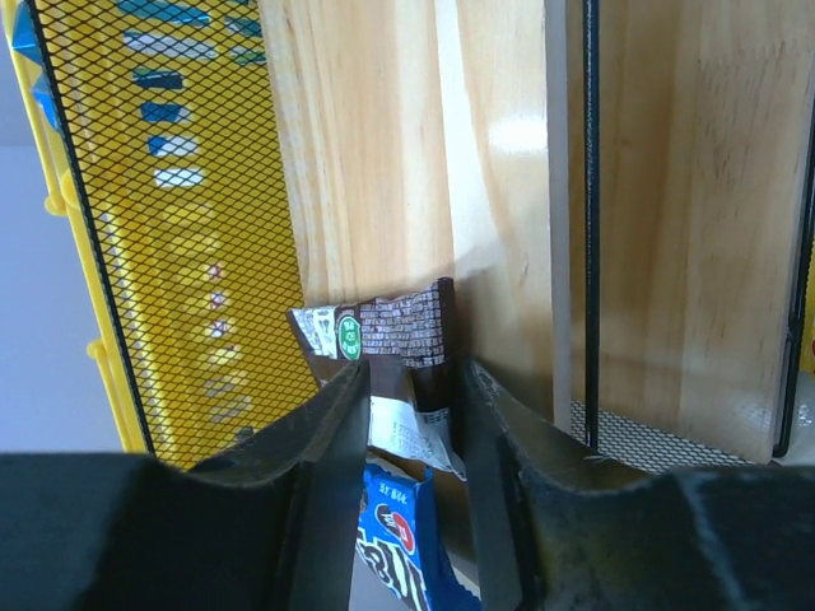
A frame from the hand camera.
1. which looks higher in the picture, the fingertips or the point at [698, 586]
The fingertips.
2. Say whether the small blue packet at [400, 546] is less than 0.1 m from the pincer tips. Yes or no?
Yes.
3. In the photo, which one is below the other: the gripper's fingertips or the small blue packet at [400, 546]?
The small blue packet at [400, 546].
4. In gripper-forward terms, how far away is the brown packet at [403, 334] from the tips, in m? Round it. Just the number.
0.01
